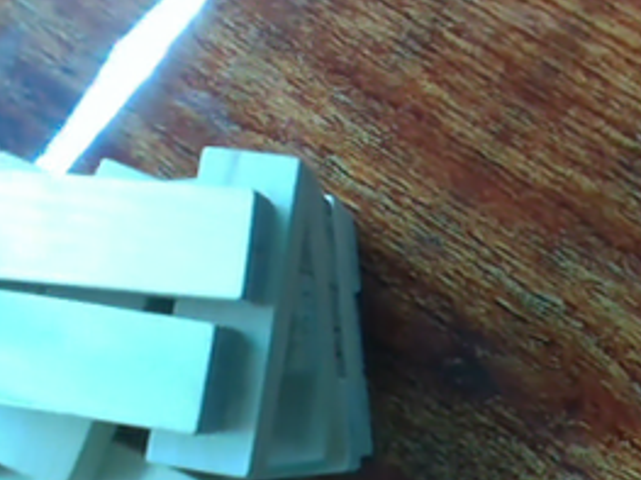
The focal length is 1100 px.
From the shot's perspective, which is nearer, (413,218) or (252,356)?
(252,356)

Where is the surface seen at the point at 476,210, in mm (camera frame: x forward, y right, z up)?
(341, 49, 9)

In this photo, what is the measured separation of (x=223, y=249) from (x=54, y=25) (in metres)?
0.172

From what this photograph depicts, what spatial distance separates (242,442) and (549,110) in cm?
15.1

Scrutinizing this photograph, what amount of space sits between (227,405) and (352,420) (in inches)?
2.39

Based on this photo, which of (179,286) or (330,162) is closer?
(179,286)

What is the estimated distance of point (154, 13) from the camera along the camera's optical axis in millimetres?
379

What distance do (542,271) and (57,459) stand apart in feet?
0.496

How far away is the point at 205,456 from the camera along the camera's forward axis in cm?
25.6

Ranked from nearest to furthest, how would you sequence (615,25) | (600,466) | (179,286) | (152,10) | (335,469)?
(179,286)
(335,469)
(600,466)
(615,25)
(152,10)

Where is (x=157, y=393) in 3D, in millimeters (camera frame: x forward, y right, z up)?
(246, -36, -34)

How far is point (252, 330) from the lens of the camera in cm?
25.8

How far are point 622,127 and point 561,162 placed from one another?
0.021 meters

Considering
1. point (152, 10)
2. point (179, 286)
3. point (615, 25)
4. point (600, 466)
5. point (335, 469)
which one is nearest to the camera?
point (179, 286)

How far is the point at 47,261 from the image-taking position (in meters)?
0.257

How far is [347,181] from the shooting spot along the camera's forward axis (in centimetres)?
35.3

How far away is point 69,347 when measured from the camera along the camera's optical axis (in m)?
0.253

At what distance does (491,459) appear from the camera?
327 mm

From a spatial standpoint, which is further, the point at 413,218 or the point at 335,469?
the point at 413,218

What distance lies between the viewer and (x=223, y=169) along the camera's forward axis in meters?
0.266

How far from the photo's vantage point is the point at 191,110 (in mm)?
370

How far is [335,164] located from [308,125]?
0.016 metres

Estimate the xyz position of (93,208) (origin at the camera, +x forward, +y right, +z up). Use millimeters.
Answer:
(257, -51, 7)
